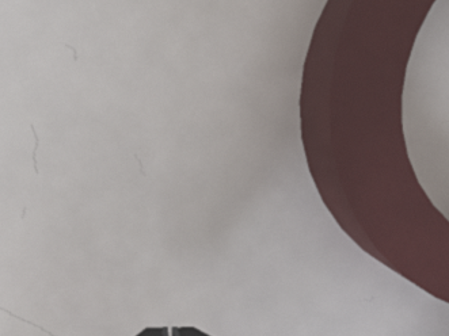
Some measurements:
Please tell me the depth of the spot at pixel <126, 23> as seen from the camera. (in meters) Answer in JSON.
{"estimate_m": 0.143}
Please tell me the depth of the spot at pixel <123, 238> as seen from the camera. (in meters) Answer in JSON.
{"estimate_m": 0.148}
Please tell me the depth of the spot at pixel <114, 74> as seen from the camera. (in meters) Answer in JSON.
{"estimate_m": 0.143}
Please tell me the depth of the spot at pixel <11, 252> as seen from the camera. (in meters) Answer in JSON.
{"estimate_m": 0.144}
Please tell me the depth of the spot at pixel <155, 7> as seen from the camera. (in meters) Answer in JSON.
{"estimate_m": 0.143}
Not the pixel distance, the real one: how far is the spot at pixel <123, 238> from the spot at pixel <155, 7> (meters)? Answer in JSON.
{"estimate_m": 0.061}
